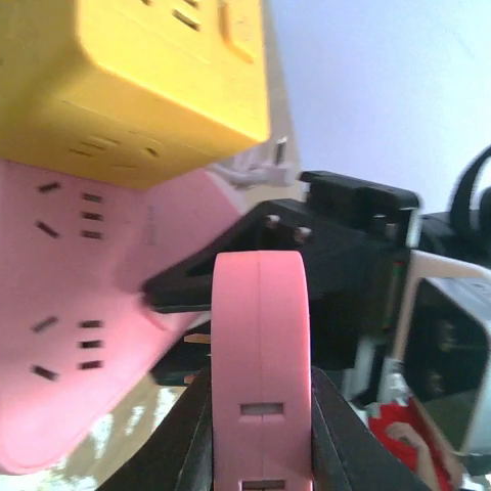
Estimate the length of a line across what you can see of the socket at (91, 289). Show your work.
Real span ≈ 8.4 cm
Edges: (74, 446), (103, 184)
Apparent span = √((103 − 74)² + (446 − 184)²) = 264 px
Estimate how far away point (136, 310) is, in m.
0.135
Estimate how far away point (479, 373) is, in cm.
10.4
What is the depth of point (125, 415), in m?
0.196
